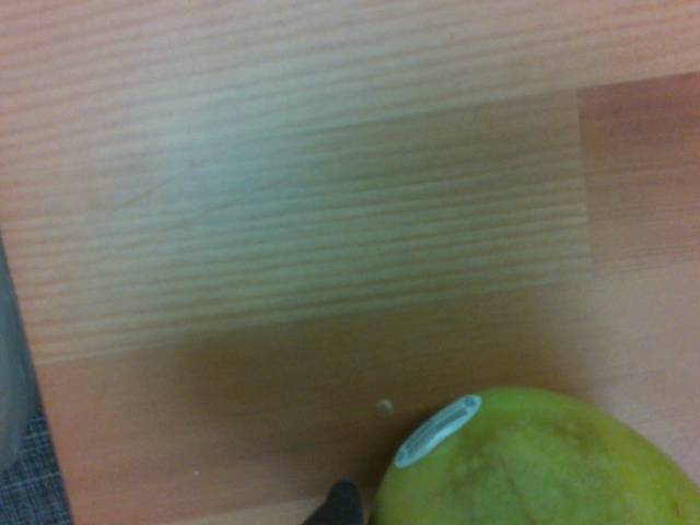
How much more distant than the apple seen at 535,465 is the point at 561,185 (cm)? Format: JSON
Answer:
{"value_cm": 2.7}
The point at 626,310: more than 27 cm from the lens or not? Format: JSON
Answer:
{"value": false}
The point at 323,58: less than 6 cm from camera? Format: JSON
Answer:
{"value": false}
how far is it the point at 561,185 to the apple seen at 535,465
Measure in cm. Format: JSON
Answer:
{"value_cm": 5.8}
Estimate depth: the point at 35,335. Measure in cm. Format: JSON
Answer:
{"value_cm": 13.8}
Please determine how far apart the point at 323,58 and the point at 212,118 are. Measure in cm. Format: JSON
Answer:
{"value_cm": 2.5}
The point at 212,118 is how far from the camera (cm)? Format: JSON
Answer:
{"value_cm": 13.3}
